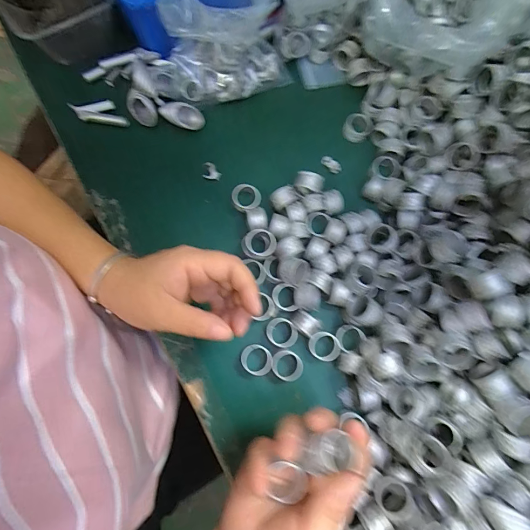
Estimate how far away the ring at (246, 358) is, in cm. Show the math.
Endpoints: (240, 360), (272, 360)
Real size ≈ 3.2 cm
Apparent size = 272 - 240 = 32 px
Focal length ≈ 330 px
Depth = focal length · real size / apparent size = 330 · 3.2 / 32 = 33.0 cm
